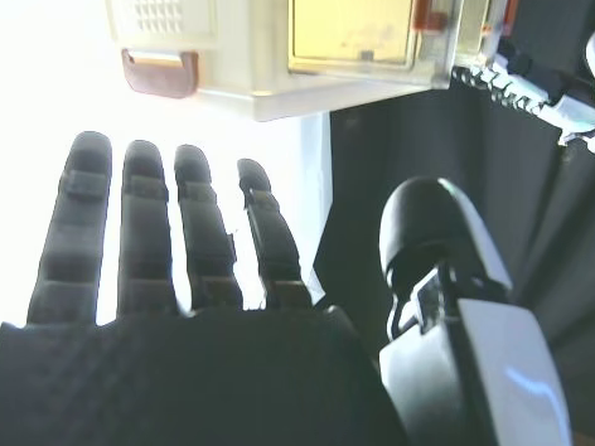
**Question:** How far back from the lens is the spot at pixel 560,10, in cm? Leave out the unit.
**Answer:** 67.5

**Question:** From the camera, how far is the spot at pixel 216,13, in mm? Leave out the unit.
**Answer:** 222

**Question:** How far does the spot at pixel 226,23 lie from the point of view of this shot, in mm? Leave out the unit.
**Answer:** 221

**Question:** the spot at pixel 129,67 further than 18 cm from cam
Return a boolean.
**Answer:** true

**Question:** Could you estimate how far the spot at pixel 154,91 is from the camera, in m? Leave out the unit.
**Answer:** 0.264

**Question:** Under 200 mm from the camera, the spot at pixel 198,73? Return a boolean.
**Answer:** false

